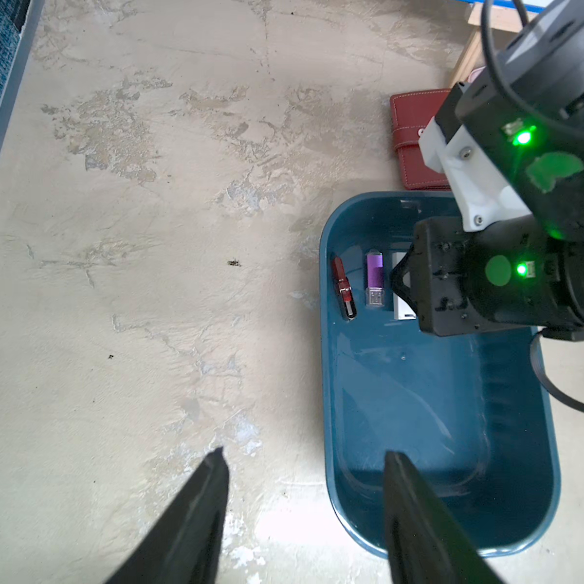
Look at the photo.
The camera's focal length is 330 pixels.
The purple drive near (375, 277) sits 23.1cm from the gripper's fingertips.
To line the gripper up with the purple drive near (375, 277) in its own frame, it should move 6.0cm to the right and 4.7cm down.
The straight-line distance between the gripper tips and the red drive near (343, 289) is 20.8cm.
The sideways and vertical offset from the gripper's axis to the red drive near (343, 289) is 2.8cm to the right and 4.9cm down.
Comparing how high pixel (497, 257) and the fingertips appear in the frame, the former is higher.
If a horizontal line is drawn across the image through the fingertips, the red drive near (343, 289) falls above it.
